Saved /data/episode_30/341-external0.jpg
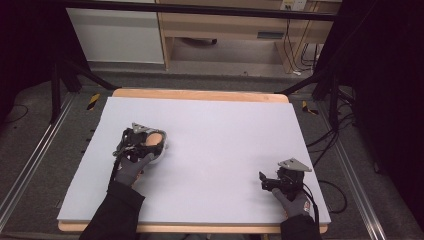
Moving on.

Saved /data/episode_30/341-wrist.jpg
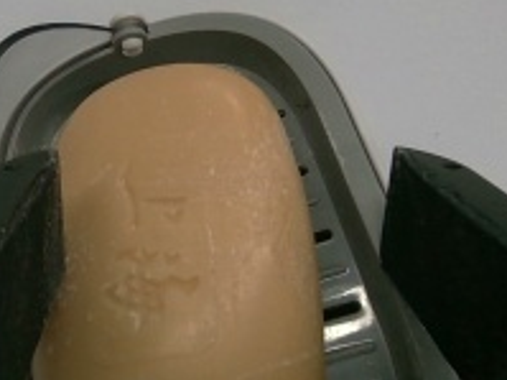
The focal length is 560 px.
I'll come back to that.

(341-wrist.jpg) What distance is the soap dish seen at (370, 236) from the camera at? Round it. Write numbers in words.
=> Eleven centimetres.
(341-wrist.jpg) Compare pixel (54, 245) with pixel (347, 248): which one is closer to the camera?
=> Pixel (54, 245).
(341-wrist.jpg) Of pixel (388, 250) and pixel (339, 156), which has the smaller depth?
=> Pixel (388, 250).
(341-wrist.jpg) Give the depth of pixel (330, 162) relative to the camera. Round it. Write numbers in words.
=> Thirteen centimetres.
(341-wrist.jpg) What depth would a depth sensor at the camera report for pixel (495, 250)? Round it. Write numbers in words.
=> Eight centimetres.
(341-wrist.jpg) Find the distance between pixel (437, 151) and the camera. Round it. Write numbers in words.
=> Nineteen centimetres.
